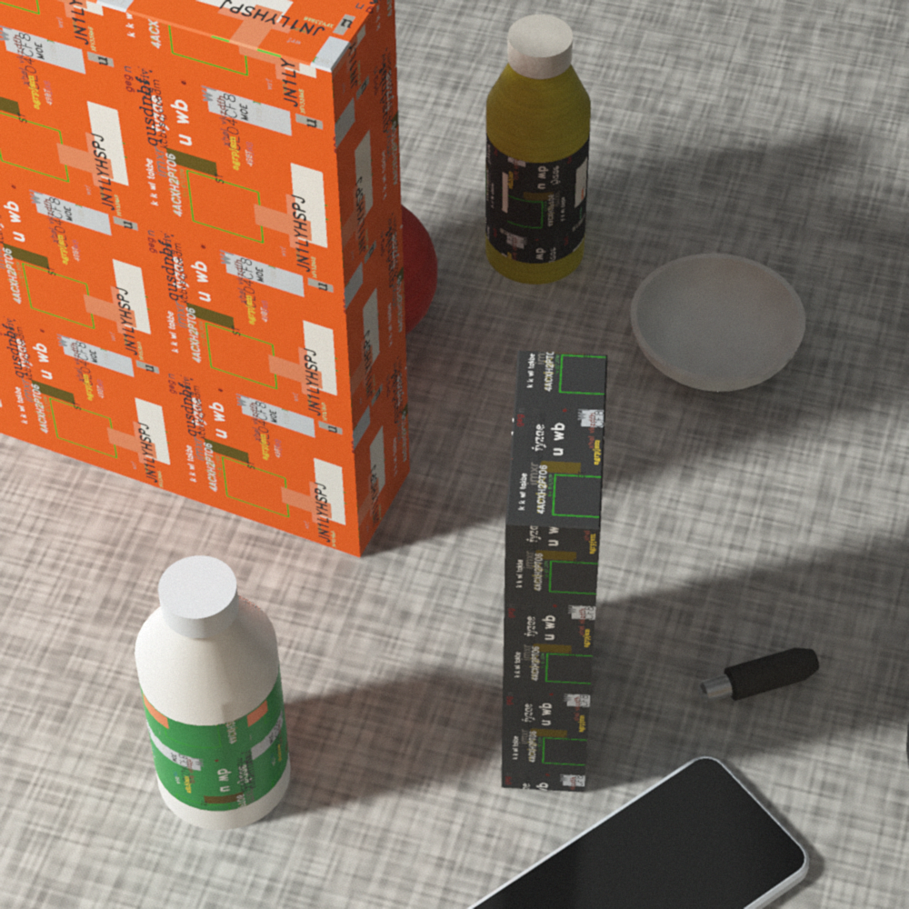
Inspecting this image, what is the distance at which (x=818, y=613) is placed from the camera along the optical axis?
1105 mm

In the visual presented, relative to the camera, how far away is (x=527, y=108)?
1.153m

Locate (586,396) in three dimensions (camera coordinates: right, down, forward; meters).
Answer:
(0.051, -0.022, 0.946)

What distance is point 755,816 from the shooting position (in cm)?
102.8

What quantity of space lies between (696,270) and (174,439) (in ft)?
0.906

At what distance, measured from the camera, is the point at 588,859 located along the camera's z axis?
1.016 metres

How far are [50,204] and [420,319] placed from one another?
0.224 meters

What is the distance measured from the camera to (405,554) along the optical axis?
3.699 feet

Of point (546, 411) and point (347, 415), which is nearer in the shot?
point (546, 411)

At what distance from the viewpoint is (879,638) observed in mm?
1096

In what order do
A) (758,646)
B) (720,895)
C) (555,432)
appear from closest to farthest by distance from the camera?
(555,432) < (720,895) < (758,646)

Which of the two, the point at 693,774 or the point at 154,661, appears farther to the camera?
the point at 693,774

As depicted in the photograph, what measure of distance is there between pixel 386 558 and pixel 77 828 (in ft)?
0.622

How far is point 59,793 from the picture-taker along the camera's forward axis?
1.048 m

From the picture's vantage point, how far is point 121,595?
3.652 feet

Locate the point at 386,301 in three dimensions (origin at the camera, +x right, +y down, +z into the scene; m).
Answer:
(-0.029, -0.065, 1.045)

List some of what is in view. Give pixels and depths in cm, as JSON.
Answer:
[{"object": "box", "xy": [552, 567], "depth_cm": 92.6}, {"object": "bowl", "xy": [717, 321], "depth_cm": 121.2}]

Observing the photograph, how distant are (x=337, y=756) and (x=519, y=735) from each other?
8.9cm
